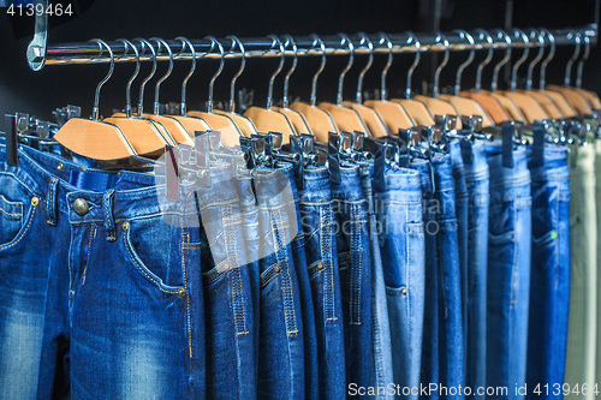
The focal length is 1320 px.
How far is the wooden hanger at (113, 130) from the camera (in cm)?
176.3
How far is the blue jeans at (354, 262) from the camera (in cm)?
182.4
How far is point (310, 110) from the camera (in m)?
2.015
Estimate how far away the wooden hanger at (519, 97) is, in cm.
232.7
